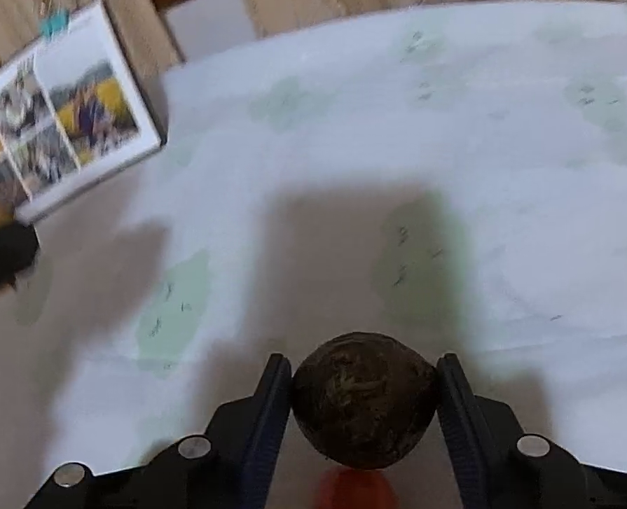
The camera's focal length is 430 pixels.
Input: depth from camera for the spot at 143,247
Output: 0.255 m.
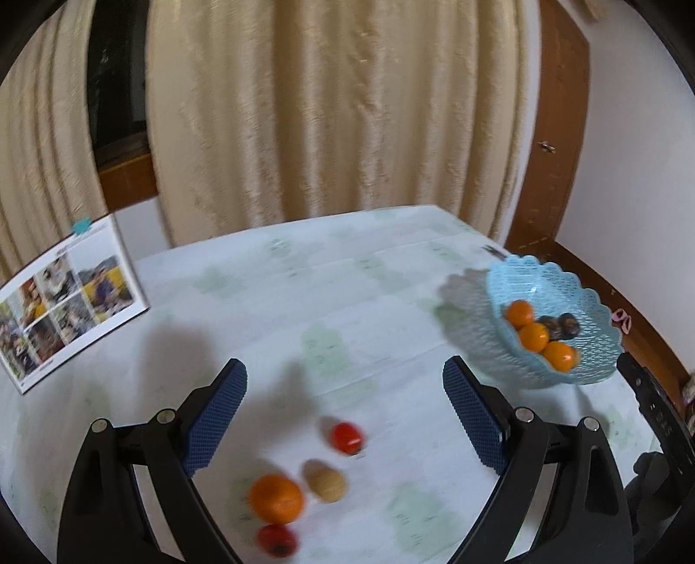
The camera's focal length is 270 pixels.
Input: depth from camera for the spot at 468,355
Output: 0.261 m.
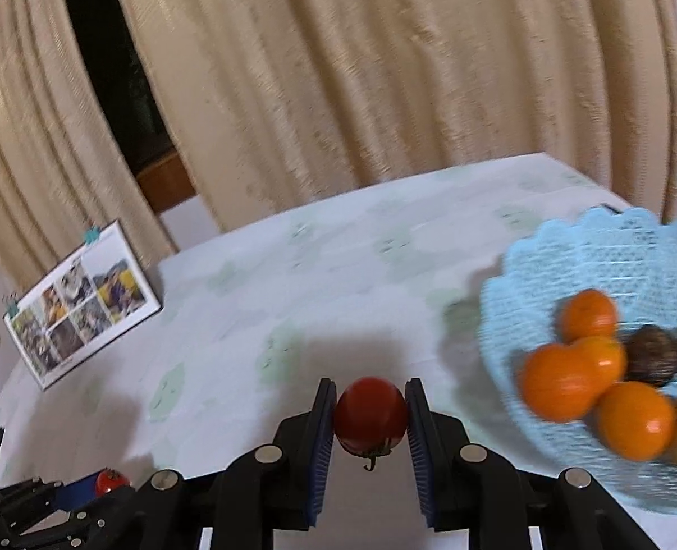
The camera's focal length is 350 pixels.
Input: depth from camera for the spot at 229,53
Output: 0.522 m.
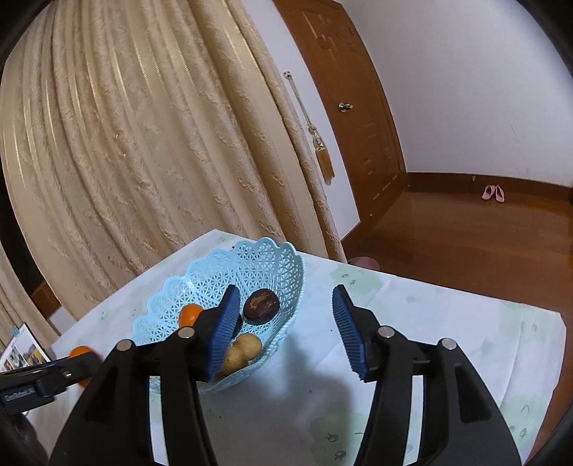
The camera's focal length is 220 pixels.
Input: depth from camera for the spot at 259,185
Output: 0.860 m.
